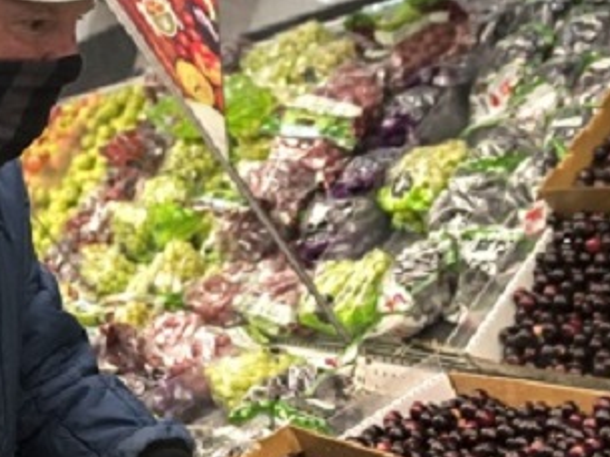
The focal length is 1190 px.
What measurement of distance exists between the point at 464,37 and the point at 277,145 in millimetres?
772

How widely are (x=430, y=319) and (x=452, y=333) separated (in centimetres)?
28

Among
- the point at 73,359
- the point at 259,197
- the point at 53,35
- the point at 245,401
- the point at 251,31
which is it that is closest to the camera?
the point at 53,35

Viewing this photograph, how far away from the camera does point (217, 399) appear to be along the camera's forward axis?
11.4 feet

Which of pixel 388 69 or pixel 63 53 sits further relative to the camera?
pixel 388 69

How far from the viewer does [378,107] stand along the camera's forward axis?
4.37 m

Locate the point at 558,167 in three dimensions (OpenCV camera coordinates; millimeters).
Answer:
(617, -147, 2967)

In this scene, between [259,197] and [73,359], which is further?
[259,197]

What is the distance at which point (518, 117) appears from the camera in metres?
3.68

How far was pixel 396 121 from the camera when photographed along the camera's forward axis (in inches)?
166

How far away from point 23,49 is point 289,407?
167 cm

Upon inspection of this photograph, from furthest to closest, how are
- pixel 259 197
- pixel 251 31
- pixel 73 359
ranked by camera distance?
pixel 251 31, pixel 259 197, pixel 73 359

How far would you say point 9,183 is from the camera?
1.81 metres

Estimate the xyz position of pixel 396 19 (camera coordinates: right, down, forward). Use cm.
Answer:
(34, -79, 459)

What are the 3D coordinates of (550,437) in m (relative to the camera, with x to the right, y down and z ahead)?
(0.46, 0.39, 2.25)

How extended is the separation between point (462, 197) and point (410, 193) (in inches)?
10.4

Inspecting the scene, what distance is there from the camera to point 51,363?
1.95m

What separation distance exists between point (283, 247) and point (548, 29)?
1.60 m

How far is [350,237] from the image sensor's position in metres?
3.90

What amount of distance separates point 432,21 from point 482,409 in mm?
2303

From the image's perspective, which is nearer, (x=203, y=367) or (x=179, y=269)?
(x=203, y=367)

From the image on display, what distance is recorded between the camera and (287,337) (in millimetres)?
3685

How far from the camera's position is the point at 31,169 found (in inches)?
249
